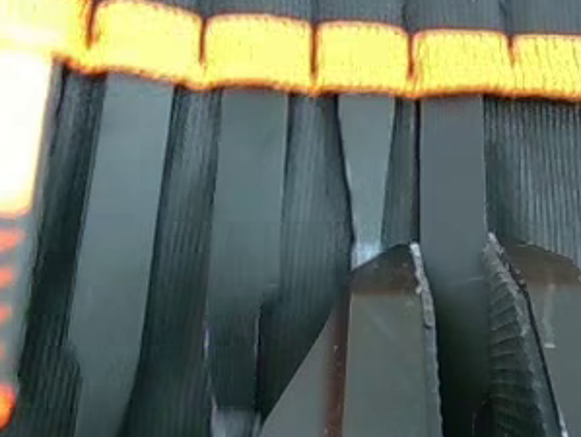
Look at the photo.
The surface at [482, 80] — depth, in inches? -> I'd say 4.2in.
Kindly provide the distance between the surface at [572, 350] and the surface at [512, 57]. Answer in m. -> Somewhere around 0.054m.
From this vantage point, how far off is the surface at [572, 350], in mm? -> I'd say 67mm.
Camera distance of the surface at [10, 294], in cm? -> It's roughly 9.3cm from the lens.
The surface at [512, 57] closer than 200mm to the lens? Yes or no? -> yes
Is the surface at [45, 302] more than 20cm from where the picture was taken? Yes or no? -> no
